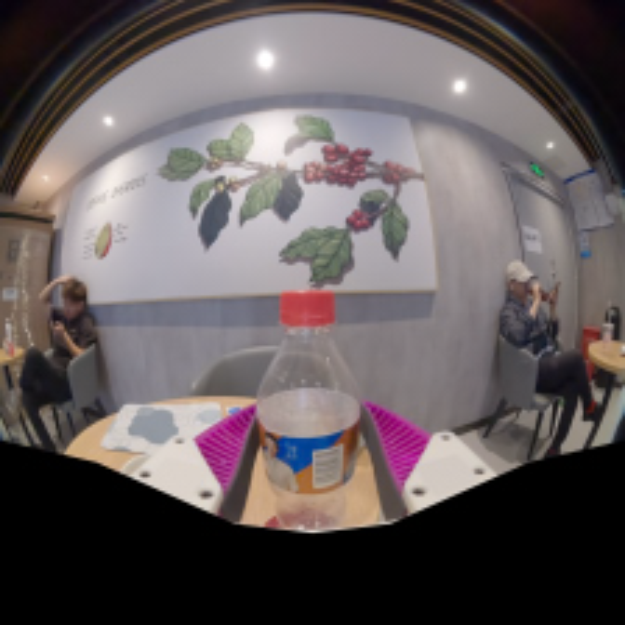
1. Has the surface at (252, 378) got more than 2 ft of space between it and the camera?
Yes.
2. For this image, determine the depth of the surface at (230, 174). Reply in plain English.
The range from the camera to the surface at (230, 174) is 3.9 ft.
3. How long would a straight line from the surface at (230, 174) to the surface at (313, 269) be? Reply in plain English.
The estimated distance from the surface at (313, 269) to the surface at (230, 174) is 2.5 ft.
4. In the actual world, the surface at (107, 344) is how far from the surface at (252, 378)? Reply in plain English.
Between the surface at (107, 344) and the surface at (252, 378), the distance is 4.1 ft.
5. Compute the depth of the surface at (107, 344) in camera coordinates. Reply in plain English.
The scene depth at the surface at (107, 344) is 4.2 ft.
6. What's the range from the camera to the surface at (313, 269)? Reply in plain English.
In this image, the depth of the surface at (313, 269) is roughly 4.1 ft.
